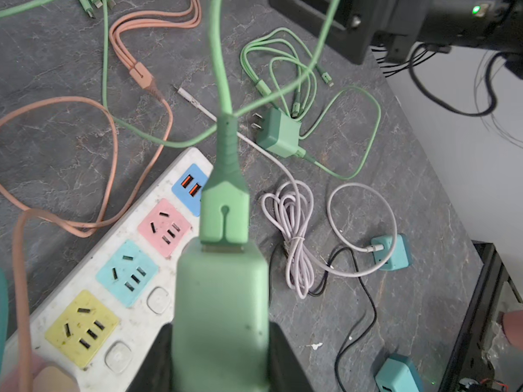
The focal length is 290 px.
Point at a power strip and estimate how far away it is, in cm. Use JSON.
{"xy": [99, 321], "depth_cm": 19.7}
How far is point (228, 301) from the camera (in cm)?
7.6
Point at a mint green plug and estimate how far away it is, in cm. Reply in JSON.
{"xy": [224, 200], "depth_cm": 8.5}
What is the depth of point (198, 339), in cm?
7.5
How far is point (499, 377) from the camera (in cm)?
45.8
